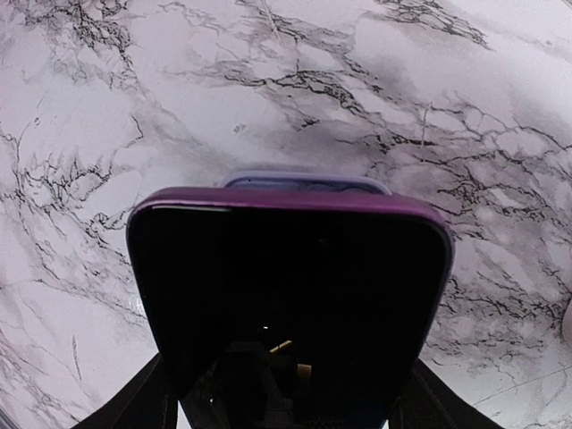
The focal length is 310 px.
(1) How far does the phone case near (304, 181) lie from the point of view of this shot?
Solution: Roughly 0.132 m.
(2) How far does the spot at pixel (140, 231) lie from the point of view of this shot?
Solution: Roughly 0.068 m.
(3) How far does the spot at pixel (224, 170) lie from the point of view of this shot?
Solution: Roughly 0.136 m.
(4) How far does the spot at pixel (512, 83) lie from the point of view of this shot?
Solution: Roughly 0.122 m.
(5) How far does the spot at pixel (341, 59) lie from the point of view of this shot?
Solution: Roughly 0.133 m.
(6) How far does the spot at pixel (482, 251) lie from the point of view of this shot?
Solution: Roughly 0.120 m.
